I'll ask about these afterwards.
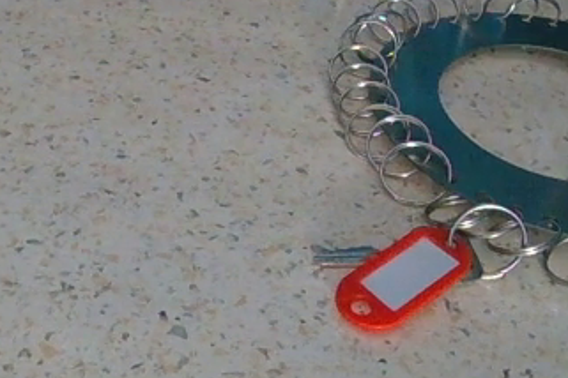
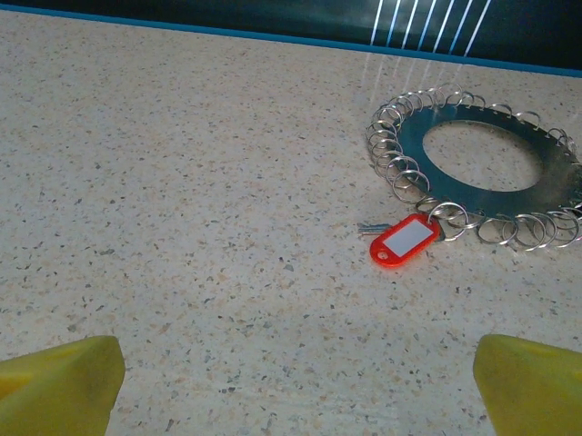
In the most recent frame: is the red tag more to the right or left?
right

